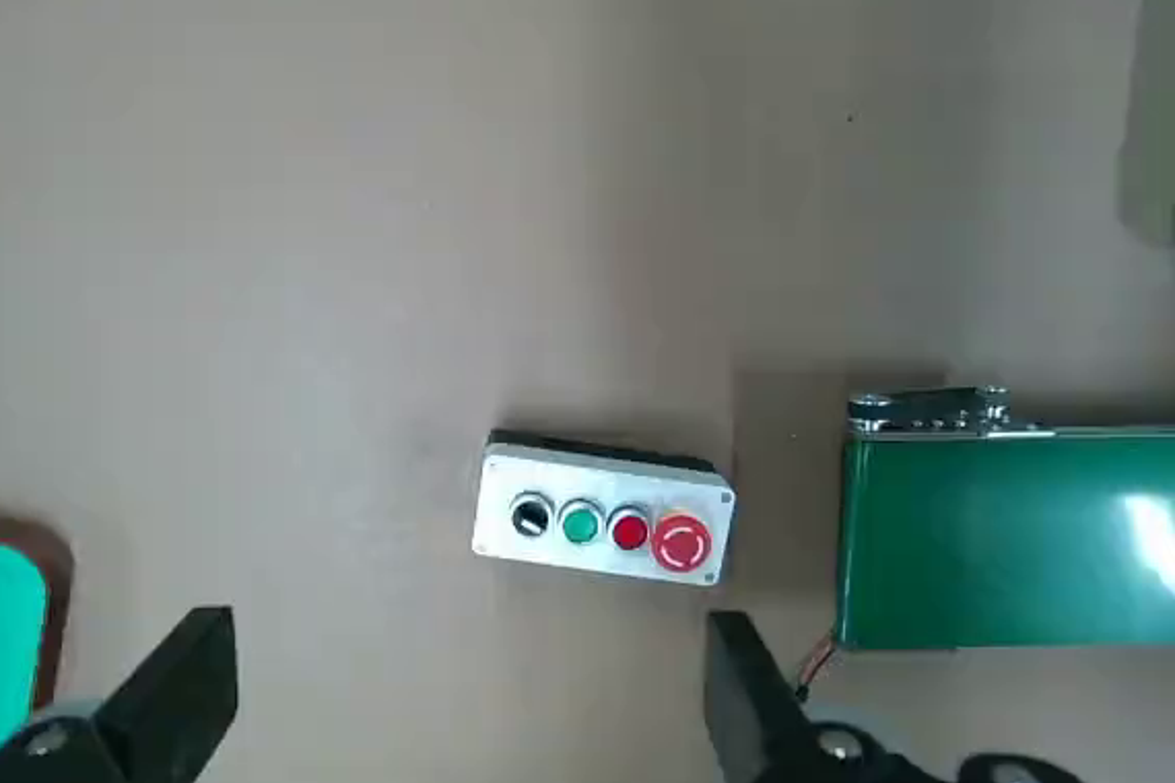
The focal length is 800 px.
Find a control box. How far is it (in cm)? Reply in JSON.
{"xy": [572, 505], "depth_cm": 53.0}
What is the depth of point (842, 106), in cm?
55.7
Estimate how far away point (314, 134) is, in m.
0.558
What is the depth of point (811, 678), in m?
0.630
